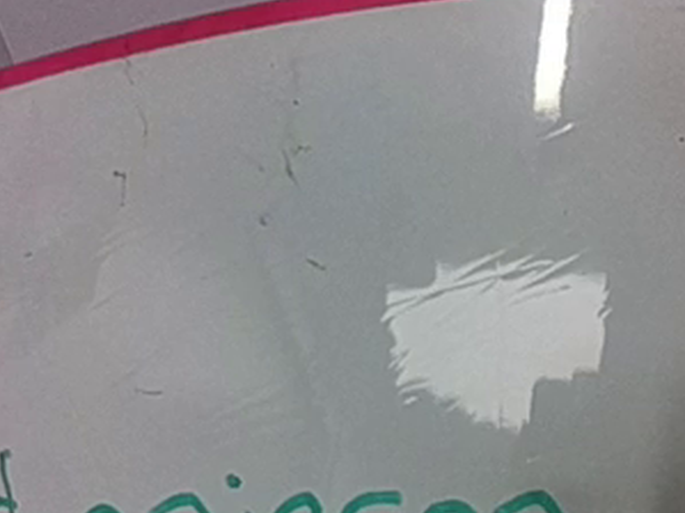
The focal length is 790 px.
Q: How far does the camera sit from the spot at pixel column 58, row 14? Answer in a sentence.
A: The camera is 754 mm from the spot at pixel column 58, row 14.
Q: How far does the camera sit from the spot at pixel column 65, row 83? Answer in a sentence.
A: The camera is 199 mm from the spot at pixel column 65, row 83.
Q: How far does the camera sit from the spot at pixel column 17, row 207? Answer in a sentence.
A: The camera is 207 mm from the spot at pixel column 17, row 207.
Q: How far does the camera sit from the spot at pixel column 365, row 379? Answer in a sentence.
A: The camera is 170 mm from the spot at pixel column 365, row 379.
